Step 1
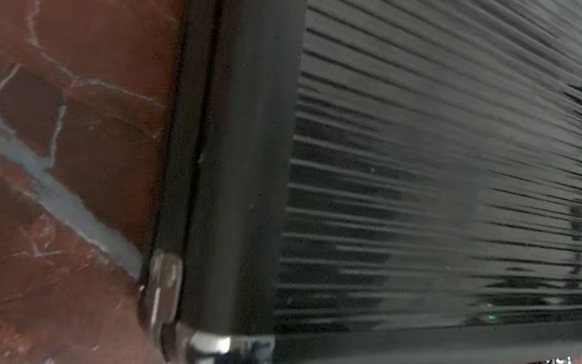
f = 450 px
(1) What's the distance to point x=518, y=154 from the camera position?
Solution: 148 mm
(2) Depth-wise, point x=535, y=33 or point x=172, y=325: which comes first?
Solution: point x=172, y=325
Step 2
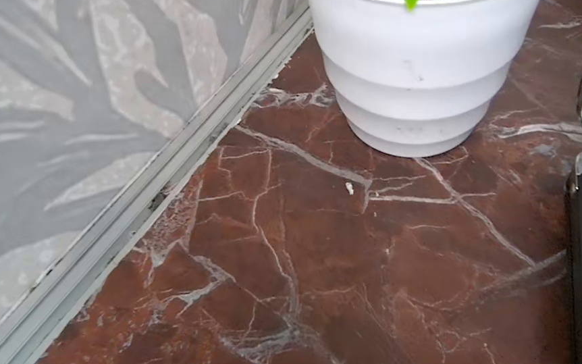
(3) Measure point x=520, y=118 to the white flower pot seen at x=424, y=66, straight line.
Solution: 122 mm
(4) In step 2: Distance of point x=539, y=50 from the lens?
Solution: 326 mm
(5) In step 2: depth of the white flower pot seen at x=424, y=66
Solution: 207 mm
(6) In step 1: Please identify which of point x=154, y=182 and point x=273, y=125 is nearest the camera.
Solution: point x=273, y=125
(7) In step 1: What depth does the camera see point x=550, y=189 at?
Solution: 158 mm
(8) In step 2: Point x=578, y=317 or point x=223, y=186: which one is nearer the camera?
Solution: point x=578, y=317
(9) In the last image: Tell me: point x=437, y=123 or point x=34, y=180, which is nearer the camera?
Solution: point x=437, y=123
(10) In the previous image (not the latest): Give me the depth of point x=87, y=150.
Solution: 139 mm
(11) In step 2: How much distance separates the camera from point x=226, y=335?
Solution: 233 mm
